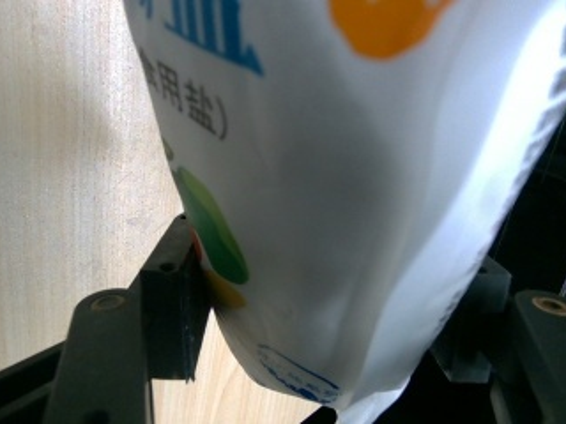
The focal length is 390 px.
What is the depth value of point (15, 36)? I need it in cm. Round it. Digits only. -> 13
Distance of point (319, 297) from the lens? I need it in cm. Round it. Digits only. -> 6
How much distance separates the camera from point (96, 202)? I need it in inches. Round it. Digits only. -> 7
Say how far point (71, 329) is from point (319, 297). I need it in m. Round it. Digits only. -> 0.04
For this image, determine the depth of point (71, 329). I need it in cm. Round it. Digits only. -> 6
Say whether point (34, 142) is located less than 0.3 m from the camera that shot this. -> Yes
